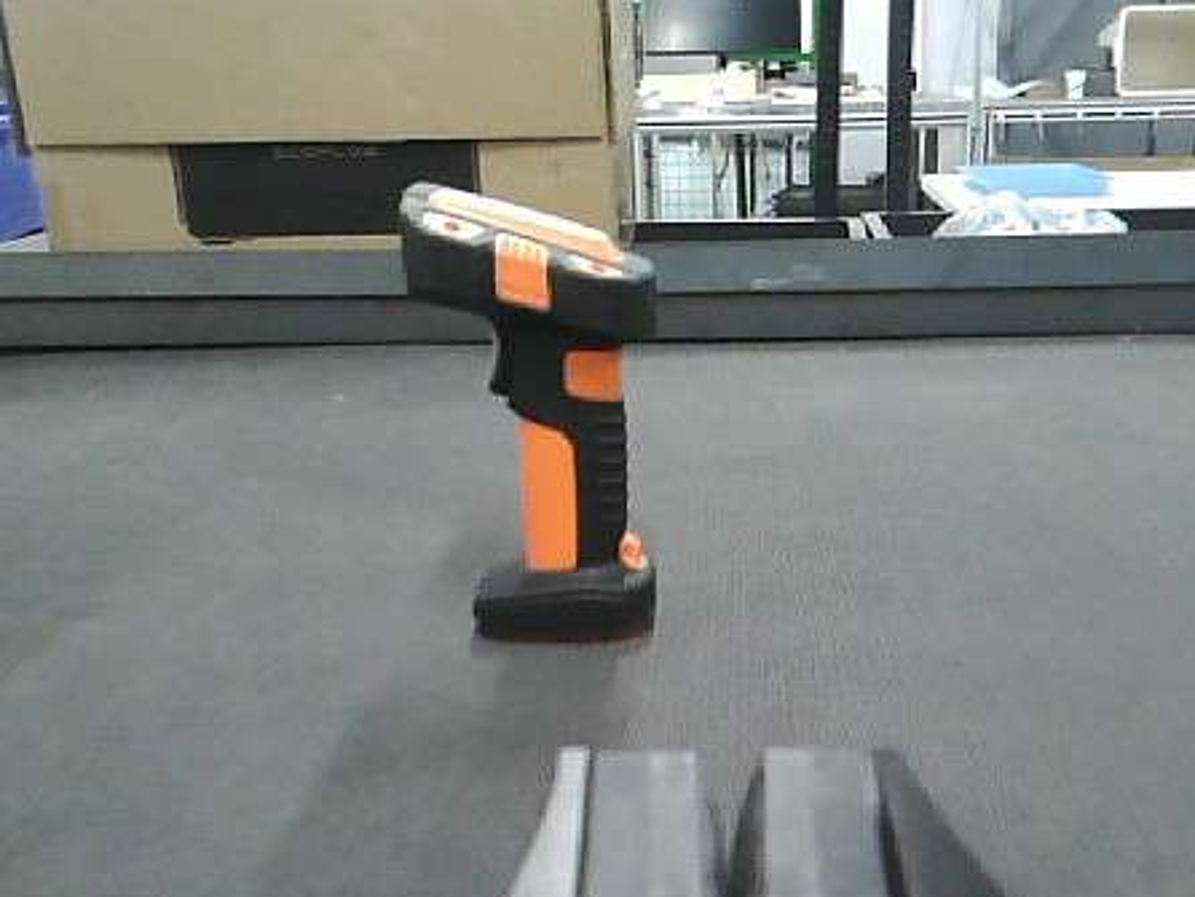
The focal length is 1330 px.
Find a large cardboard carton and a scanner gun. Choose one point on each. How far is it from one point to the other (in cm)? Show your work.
Large cardboard carton: pixel (304, 62), depth ~ 97.7 cm
Scanner gun: pixel (574, 461), depth ~ 50.3 cm
Gap in the image plane ~ 39.6 cm
Depth gap = 97.7 - 50.3 = 47.4 cm
Distance = sqrt(gap in the image plane**2 + depth gap**2) = sqrt(39.6**2 + 47.4**2) = 61.8 cm
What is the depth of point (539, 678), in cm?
50.8
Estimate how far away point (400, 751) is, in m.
0.460
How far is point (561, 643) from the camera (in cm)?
53.4
